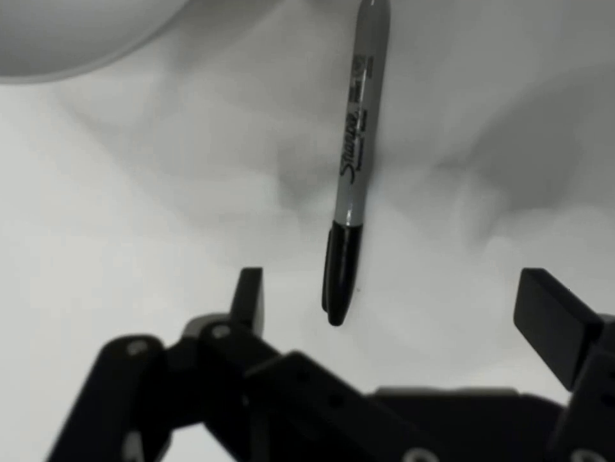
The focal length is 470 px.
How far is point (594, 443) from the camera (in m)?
0.072
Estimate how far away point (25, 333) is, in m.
0.266
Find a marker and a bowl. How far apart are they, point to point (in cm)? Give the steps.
Marker: pixel (357, 142), depth ~ 18.4 cm
Bowl: pixel (27, 65), depth ~ 14.5 cm
Gap across the image ~ 10.7 cm
Depth gap = 18.4 - 14.5 = 3.9 cm
Distance = sqrt(gap across the image**2 + depth gap**2) = sqrt(10.7**2 + 3.9**2) = 11.4 cm
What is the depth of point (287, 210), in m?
0.208
